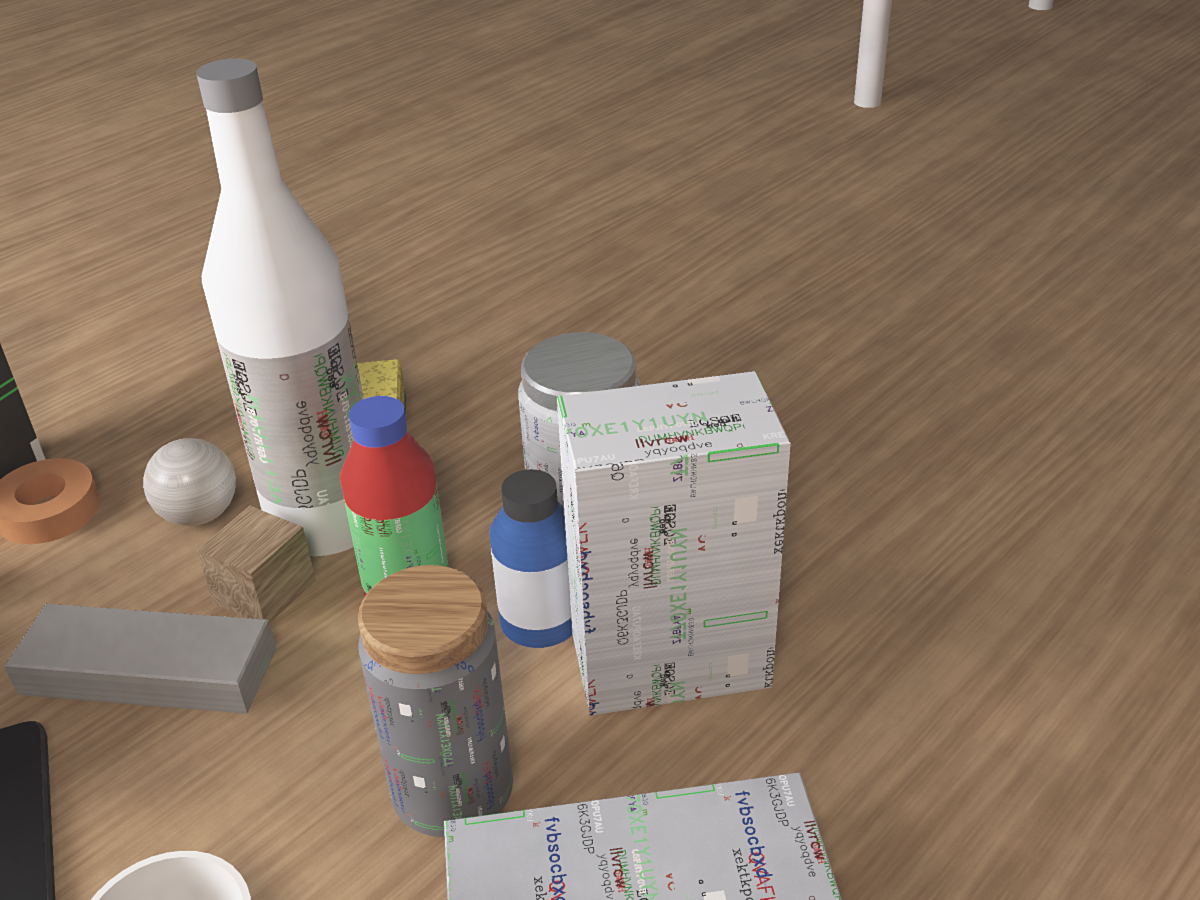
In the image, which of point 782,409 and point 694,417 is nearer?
point 694,417

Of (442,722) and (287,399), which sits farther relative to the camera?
(287,399)

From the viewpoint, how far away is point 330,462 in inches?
29.66

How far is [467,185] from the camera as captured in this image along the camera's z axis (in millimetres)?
1202

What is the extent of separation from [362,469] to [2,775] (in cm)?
24.4

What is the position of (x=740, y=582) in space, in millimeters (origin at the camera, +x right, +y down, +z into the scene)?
(72, 68, 640)

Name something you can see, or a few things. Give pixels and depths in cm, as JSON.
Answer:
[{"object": "block", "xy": [143, 658], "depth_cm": 69.2}]

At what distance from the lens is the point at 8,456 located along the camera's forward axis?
0.843 meters

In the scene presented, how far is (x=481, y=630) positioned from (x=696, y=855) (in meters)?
0.142

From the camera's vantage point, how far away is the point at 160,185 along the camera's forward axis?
1225 mm

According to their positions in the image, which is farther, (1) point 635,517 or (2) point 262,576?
(2) point 262,576

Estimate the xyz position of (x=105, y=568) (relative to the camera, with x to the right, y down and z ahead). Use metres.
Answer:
(-0.312, 0.075, 0.790)

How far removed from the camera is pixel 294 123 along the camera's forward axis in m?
1.333

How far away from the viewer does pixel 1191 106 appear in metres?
1.291

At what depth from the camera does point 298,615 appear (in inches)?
29.58

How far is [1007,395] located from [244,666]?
0.558 metres

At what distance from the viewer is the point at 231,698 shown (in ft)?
2.245

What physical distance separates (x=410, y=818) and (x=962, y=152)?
2.916 feet
